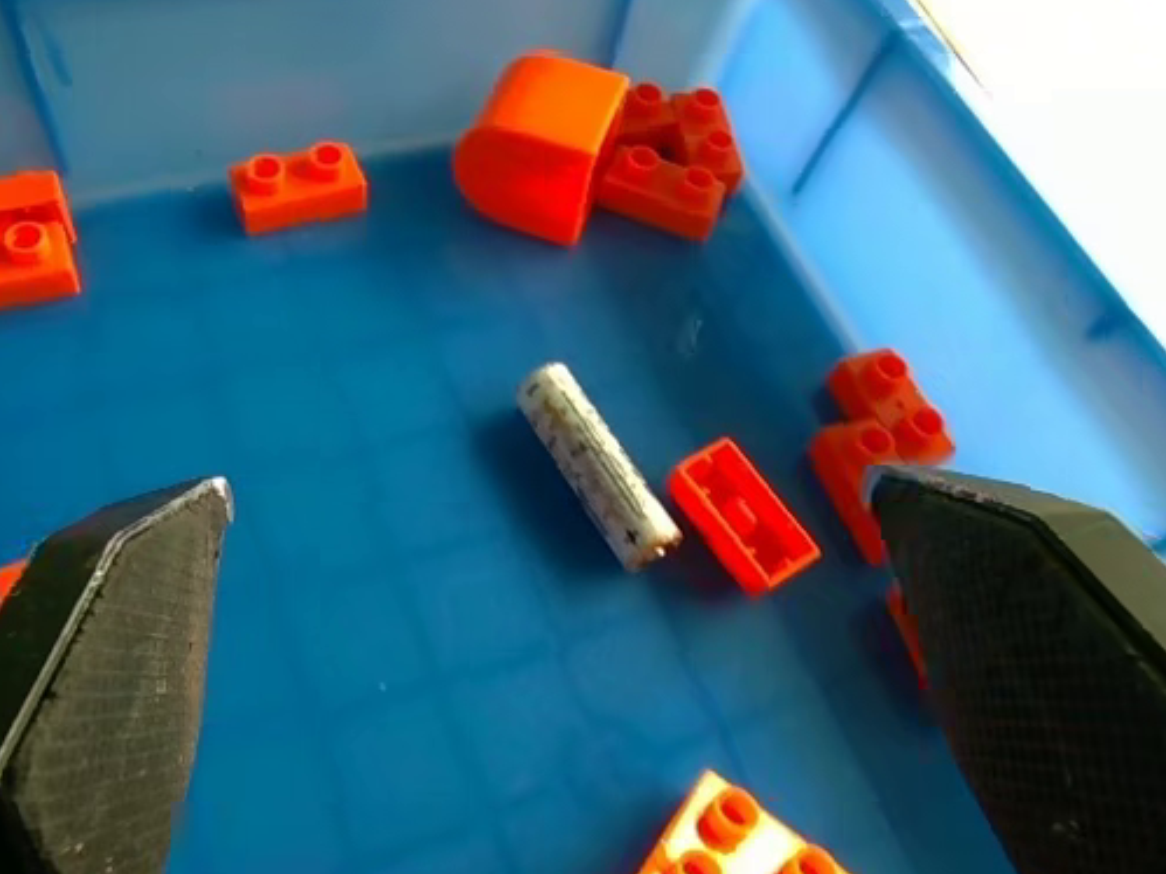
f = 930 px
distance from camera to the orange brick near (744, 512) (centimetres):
18.3
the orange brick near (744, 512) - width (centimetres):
1.7
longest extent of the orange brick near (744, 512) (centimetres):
3.0
